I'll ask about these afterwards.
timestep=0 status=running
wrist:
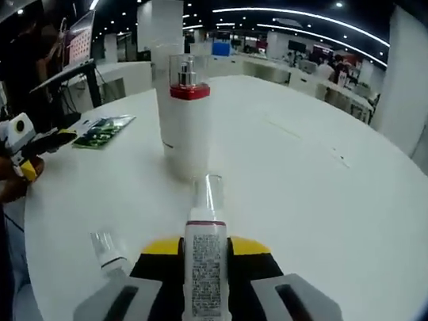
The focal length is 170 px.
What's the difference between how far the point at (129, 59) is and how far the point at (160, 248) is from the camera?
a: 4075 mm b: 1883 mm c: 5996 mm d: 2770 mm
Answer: a
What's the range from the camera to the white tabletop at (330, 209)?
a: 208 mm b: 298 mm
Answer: a
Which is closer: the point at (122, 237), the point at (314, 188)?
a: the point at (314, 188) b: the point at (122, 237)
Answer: b
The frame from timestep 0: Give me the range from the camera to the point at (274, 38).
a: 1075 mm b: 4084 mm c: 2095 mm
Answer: b
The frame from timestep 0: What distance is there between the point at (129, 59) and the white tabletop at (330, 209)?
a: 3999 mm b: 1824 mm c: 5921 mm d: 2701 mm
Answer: c
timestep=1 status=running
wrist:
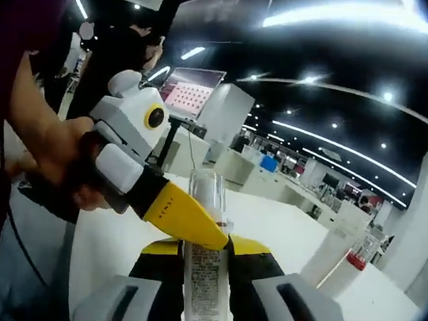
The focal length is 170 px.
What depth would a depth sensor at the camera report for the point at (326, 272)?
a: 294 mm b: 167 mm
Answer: b
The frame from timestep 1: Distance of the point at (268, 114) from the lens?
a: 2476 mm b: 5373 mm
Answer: b
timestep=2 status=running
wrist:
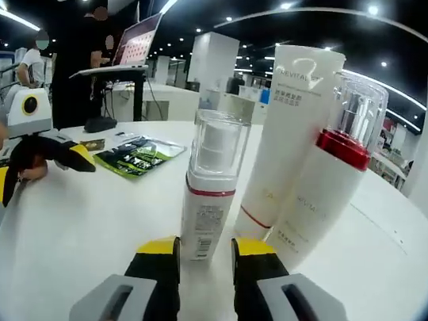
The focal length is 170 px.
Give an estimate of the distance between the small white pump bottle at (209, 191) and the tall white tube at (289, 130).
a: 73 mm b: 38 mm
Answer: a
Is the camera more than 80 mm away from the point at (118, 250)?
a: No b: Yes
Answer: b
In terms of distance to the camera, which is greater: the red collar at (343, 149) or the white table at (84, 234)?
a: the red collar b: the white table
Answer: b
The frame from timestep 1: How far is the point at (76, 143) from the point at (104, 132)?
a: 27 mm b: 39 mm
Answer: a
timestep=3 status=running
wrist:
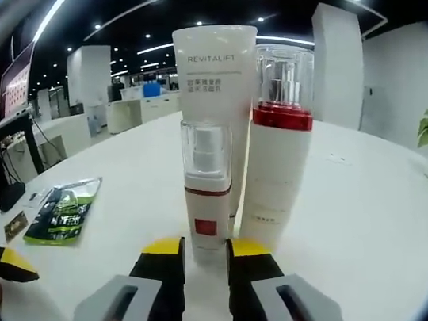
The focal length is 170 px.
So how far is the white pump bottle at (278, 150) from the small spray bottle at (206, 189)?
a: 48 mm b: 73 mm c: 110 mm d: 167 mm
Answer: a
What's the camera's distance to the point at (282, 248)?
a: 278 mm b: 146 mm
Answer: b
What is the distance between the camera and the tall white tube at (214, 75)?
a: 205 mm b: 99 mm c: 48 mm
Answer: b
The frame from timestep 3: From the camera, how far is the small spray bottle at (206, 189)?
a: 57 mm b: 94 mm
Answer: b
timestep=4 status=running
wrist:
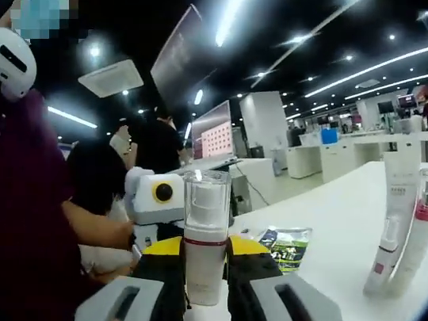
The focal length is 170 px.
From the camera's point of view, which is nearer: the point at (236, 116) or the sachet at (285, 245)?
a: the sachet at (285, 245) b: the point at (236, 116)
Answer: a
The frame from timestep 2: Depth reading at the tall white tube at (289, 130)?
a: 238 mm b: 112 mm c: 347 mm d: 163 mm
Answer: b
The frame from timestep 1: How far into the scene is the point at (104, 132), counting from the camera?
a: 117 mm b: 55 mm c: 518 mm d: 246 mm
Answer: a
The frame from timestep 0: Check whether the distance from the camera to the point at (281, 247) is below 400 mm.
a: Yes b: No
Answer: a
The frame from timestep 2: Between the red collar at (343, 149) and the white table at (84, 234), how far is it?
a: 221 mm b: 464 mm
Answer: a
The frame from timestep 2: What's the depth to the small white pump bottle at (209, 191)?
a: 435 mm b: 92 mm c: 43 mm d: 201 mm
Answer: b
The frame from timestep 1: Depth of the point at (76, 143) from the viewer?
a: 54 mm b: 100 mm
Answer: b
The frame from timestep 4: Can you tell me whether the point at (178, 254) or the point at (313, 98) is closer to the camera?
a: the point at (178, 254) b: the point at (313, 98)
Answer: a
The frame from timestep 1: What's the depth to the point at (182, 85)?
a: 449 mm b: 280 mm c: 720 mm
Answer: c
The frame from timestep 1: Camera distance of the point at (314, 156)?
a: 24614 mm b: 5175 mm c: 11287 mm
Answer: b
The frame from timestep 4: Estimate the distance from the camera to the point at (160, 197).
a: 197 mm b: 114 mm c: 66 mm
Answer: a
